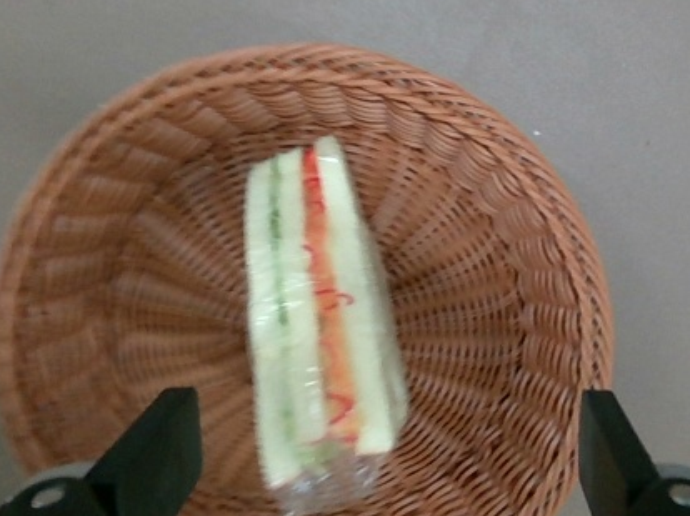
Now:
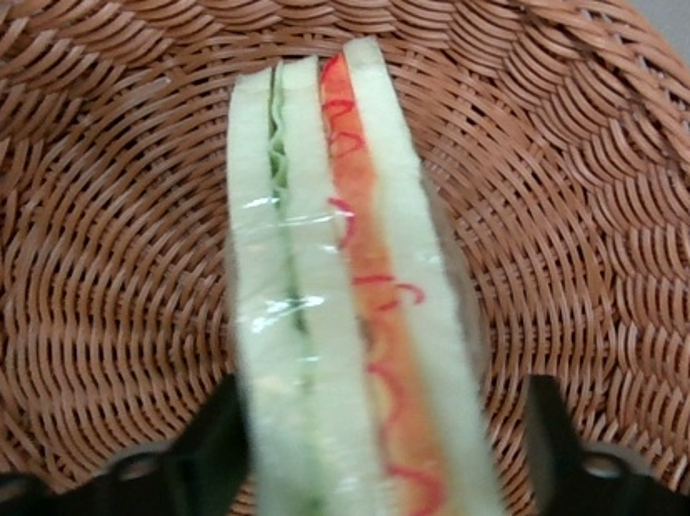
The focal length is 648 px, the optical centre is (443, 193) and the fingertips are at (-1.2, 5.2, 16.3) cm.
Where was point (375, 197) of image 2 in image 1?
[328, 242]
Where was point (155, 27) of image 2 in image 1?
[201, 137]
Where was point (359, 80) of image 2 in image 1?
[323, 166]
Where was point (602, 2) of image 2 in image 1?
[473, 106]
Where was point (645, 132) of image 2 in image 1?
[509, 180]
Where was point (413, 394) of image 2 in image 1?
[341, 355]
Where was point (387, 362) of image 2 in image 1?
[329, 338]
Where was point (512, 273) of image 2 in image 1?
[443, 276]
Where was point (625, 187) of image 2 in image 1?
[509, 213]
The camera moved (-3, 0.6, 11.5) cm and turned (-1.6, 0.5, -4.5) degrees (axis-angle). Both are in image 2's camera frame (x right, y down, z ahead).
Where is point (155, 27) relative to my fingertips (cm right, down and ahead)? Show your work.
In image 1: (201, 137)
Lens distortion: small
Without the rotation = (201, 137) rotated by (1.6, -0.5, 4.5) degrees = (200, 99)
Shift in y = 99 - 27 = 72 px
Pixels from centre = 99 - 193 = -94 px
Depth = (focal length * move down - pixels from centre * move ahead) / shift = (648 * 0.6 - (-94) * 11.5) / 72 = (388.8 - (-1081)) / 72 = 1469.8 / 72 = 20.4 cm
Right of the camera = (x - centre x) * depth / focal length = (155 - 443) * 20.4 / 648 = -9.1 cm
Down from the camera = (y - centre y) * depth / focal length = (27 - 193) * 20.4 / 648 = -5.2 cm
From the fingertips = (right, down, depth) - fingertips = (-9.1, -5.2, 20.4) - (-1.2, 5.2, 16.3) = (-7.9, -10.4, 4.1) cm
Is that point where the fingertips would close? no
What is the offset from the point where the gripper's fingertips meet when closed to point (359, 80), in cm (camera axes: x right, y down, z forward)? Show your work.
In image 1: (323, 166)
Lens distortion: small
Without the rotation = (323, 166) rotated by (1.6, -0.5, 4.5) degrees = (320, 138)
Shift in y = 138 - 80 = 58 px
Pixels from centre = 138 - 193 = -55 px
Depth = (focal length * move down - pixels from centre * move ahead) / shift = (648 * 0.6 - (-55) * 11.5) / 58 = (388.8 - (-632.5)) / 58 = 1021.3 / 58 = 17.6 cm
Right of the camera = (x - centre x) * depth / focal length = (359 - 443) * 17.6 / 648 = -2.3 cm
Down from the camera = (y - centre y) * depth / focal length = (80 - 193) * 17.6 / 648 = -3.1 cm
From the fingertips = (right, down, depth) - fingertips = (-2.3, -3.1, 17.6) - (-1.2, 5.2, 16.3) = (-1.1, -8.3, 1.3) cm
Is that point where the fingertips would close? no
